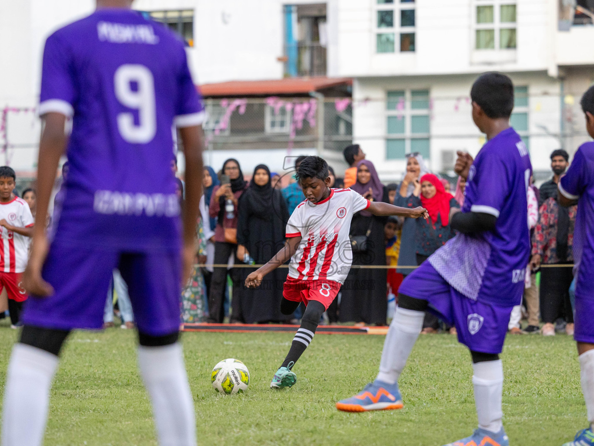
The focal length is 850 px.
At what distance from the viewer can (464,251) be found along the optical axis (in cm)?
454

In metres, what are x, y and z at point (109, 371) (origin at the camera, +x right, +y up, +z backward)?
(-1.72, -1.36, -7.84)

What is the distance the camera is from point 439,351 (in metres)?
9.64

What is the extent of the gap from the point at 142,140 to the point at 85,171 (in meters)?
0.24

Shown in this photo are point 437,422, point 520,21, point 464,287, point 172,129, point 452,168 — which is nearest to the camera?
point 172,129

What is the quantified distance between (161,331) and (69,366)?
209 inches

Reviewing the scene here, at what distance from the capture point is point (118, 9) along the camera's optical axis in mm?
3324

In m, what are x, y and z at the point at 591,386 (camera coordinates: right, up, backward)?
(1.57, -0.87, -4.53)

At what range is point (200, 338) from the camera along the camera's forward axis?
1128 centimetres

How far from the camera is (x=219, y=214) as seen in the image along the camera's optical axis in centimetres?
1349

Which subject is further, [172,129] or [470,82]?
[470,82]

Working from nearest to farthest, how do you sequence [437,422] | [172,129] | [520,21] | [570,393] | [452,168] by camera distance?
[172,129]
[437,422]
[570,393]
[452,168]
[520,21]

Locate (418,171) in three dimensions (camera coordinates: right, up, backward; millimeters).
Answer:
(1806, 758, -12634)

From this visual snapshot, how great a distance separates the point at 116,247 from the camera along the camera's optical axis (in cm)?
317

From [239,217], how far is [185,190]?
9.67 meters

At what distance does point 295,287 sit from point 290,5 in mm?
29716

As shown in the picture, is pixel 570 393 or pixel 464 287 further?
pixel 570 393

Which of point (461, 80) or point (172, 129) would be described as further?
point (461, 80)

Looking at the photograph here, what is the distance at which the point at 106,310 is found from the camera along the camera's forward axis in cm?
1318

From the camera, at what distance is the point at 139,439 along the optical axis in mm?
4770

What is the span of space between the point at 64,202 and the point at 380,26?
30.5 metres

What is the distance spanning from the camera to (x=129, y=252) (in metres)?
3.21

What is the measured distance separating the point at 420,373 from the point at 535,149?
1793 centimetres
